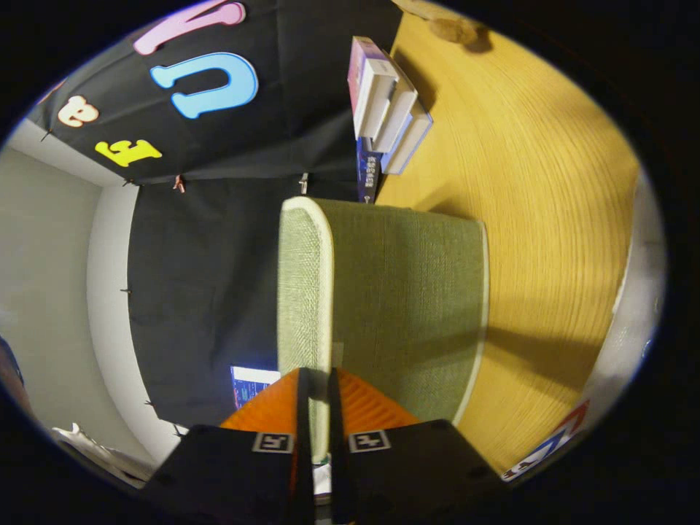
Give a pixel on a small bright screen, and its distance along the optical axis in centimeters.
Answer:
(250, 383), 87.9 centimeters

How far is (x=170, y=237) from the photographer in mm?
1017

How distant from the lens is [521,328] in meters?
0.138

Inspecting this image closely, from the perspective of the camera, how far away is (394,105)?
0.776 ft

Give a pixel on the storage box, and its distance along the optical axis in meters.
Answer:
[402, 299], 0.158 meters

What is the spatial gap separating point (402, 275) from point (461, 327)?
0.246 ft

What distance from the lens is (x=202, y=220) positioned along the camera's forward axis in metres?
1.023

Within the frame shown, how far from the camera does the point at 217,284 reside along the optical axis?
1.013m

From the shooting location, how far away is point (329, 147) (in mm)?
863

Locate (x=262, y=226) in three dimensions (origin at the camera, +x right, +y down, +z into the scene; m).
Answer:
(-0.397, -0.193, 1.029)

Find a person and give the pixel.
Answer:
(4, 364)

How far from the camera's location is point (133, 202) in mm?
1077

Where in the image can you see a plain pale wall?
(37,292)

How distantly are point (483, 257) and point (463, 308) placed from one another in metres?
0.054

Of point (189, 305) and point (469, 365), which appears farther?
point (189, 305)

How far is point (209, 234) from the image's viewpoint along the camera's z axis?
102.3 cm

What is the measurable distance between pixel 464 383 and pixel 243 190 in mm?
1176

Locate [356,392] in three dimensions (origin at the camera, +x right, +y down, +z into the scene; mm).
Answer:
(5, 74, 103)

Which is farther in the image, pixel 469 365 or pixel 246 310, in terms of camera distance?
pixel 246 310

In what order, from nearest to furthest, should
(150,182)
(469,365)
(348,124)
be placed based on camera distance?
(469,365), (348,124), (150,182)

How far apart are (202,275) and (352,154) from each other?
94.8cm
